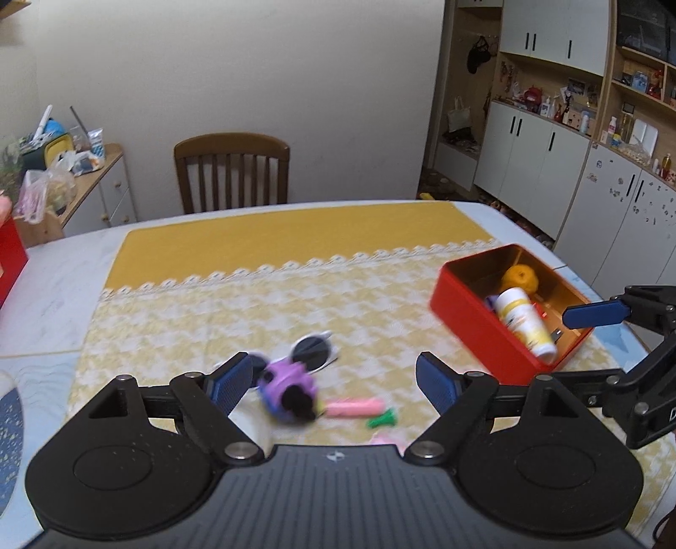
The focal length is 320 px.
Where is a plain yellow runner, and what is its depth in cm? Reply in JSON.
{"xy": [224, 245], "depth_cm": 48.0}
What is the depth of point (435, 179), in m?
2.850
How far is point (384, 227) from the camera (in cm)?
56.1
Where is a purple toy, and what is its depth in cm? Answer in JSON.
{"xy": [287, 390], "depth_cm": 24.1}
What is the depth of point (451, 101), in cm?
265.9
